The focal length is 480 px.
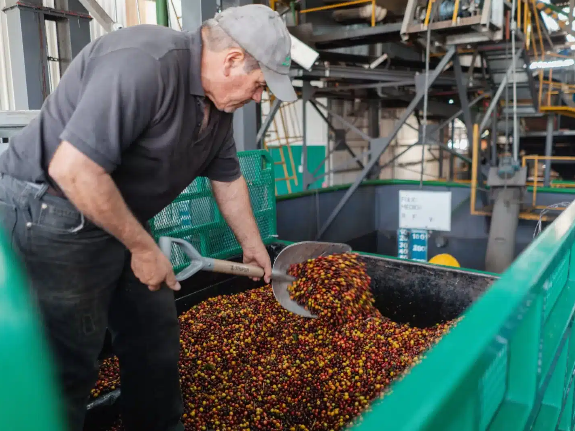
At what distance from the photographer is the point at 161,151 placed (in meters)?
1.77

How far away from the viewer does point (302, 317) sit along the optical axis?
11.4 ft

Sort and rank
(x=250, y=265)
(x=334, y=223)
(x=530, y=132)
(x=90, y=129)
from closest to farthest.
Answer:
(x=90, y=129) → (x=250, y=265) → (x=334, y=223) → (x=530, y=132)

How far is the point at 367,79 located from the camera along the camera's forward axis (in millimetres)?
7757

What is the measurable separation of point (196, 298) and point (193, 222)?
0.58m

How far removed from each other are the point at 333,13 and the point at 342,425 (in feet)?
19.9

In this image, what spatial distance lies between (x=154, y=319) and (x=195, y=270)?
27 cm

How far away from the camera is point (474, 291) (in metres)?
3.17

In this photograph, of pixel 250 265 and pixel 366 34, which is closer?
pixel 250 265

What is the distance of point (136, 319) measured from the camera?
2.09 m

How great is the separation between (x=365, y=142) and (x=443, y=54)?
245 inches

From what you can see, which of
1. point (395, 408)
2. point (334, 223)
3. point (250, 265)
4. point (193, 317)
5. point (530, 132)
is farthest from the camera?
point (530, 132)

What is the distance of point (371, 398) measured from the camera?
2647mm

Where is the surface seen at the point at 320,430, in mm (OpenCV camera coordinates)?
(171, 1111, 2490)

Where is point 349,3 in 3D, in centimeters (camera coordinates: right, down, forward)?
(80, -272, 617)

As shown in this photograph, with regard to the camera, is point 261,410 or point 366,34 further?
point 366,34

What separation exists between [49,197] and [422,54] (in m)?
8.40

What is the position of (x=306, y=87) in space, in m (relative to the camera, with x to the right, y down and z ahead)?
(0.27, -1.87, 7.03)

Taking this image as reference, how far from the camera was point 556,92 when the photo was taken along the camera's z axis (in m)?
8.94

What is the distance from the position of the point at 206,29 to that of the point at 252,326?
2.12 m

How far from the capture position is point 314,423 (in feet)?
8.25

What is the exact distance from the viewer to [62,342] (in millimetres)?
1779

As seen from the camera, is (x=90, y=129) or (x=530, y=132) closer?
(x=90, y=129)
